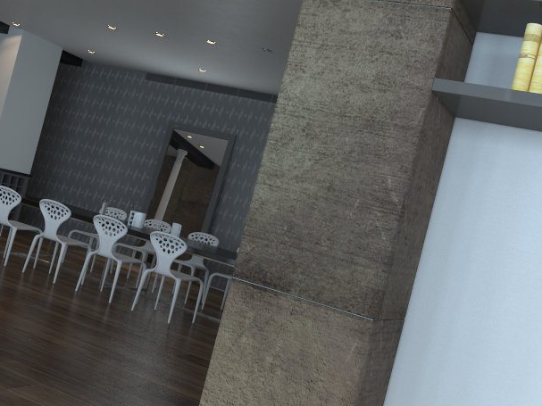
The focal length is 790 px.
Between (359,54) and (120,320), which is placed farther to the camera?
(120,320)

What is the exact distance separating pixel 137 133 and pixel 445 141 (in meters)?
10.2

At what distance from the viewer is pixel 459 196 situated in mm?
2832

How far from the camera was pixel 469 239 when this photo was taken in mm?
2804

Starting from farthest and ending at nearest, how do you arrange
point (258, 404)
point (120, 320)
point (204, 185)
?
point (204, 185) > point (120, 320) > point (258, 404)

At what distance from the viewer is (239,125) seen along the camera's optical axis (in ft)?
38.9

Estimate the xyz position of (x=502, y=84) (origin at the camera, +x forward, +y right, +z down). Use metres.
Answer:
(2.82, 0.81, -0.42)

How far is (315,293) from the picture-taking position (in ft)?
8.43

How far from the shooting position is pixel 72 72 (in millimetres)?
13212

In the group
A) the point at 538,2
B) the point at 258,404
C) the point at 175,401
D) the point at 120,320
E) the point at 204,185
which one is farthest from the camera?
the point at 204,185

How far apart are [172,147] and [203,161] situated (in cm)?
60

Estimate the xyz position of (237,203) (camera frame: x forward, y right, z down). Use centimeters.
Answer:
(1172, -51, 0)

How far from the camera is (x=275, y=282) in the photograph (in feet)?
8.62

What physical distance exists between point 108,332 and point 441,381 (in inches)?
160

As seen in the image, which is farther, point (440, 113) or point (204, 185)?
point (204, 185)

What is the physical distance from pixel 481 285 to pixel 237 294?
2.74 ft

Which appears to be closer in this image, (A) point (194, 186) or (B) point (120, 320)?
(B) point (120, 320)

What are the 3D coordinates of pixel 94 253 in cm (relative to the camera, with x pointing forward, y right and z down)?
(801, -181, 52)

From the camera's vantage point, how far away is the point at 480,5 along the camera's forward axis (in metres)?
2.58

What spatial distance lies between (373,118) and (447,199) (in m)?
0.48

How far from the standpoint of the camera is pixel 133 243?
39.7ft

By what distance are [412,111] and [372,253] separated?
0.47 meters

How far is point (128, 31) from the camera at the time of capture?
956cm
